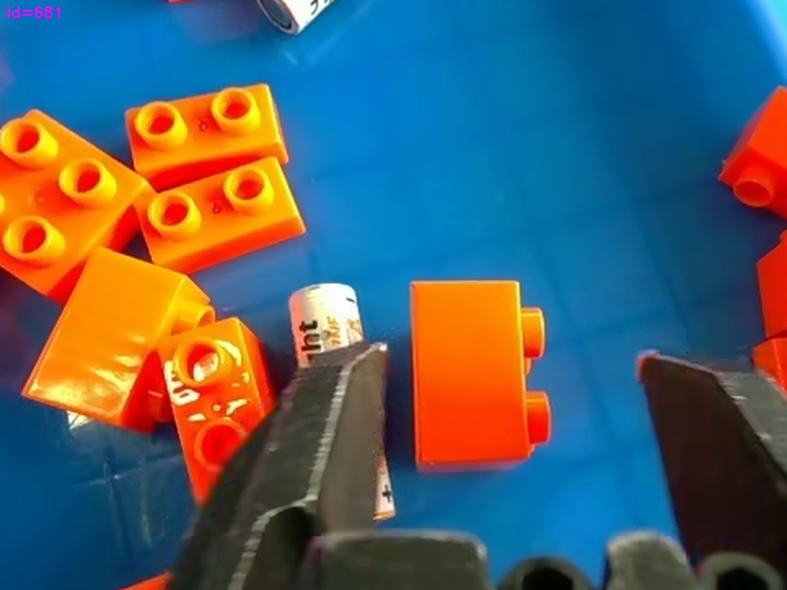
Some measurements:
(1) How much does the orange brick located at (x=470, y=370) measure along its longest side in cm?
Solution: 3.1 centimeters
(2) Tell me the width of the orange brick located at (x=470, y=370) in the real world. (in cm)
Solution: 1.9 centimeters
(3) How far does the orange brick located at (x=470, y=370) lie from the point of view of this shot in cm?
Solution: 10.4 centimeters
